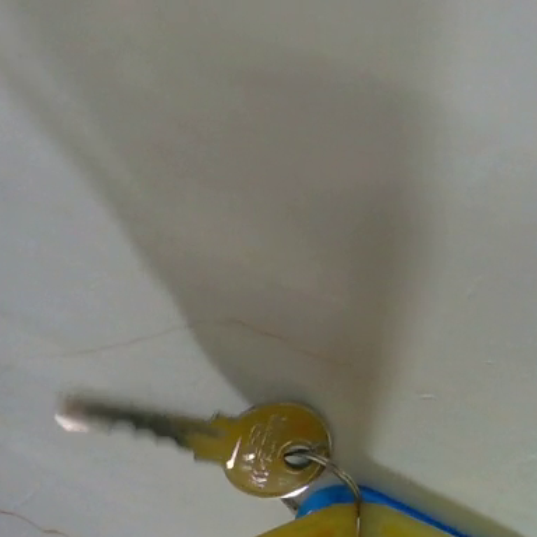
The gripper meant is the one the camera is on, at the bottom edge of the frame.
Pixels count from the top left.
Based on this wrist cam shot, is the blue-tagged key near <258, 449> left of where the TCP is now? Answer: yes
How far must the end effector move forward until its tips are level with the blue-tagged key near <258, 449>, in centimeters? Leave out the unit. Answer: 0.7
